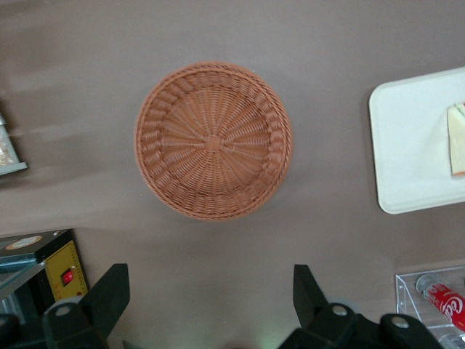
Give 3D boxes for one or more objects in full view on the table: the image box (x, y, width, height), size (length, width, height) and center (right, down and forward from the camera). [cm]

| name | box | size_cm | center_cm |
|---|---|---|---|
| round wicker basket | [135, 62, 157, 159] | [28.4, 28.0, 5.9] | [-3.6, -5.7, 54.6] |

